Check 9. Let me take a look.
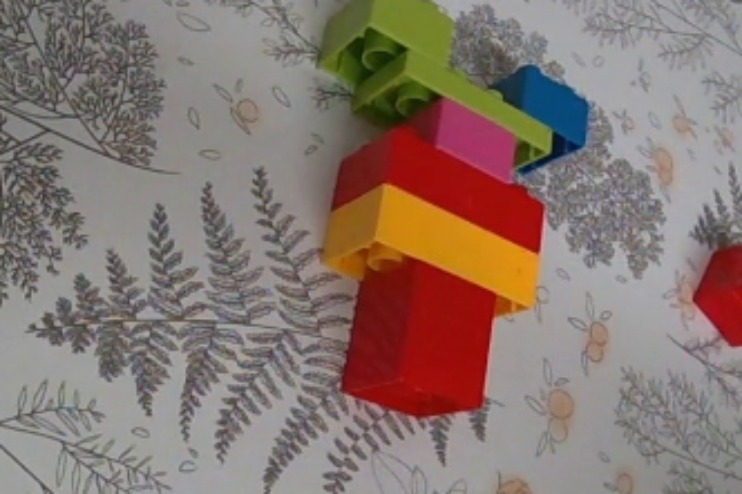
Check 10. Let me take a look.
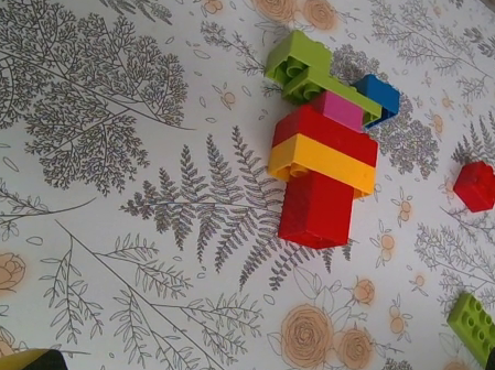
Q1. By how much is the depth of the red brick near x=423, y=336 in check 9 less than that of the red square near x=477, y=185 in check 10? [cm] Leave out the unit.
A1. 10.2

